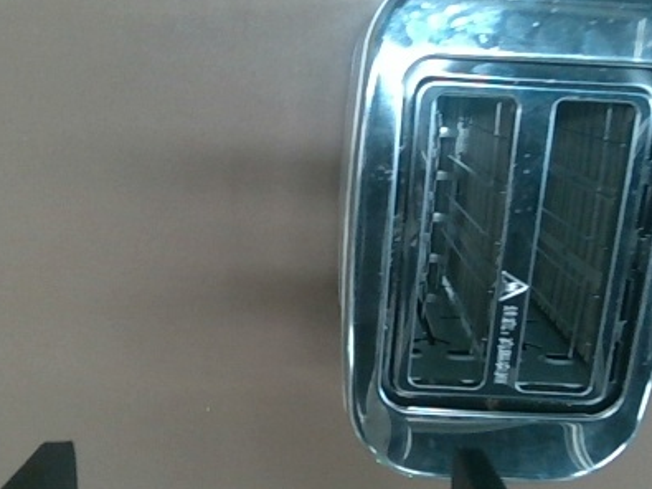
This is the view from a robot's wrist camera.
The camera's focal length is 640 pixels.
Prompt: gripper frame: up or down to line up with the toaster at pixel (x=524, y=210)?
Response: up

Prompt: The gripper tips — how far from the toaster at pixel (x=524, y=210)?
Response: 7.0 in

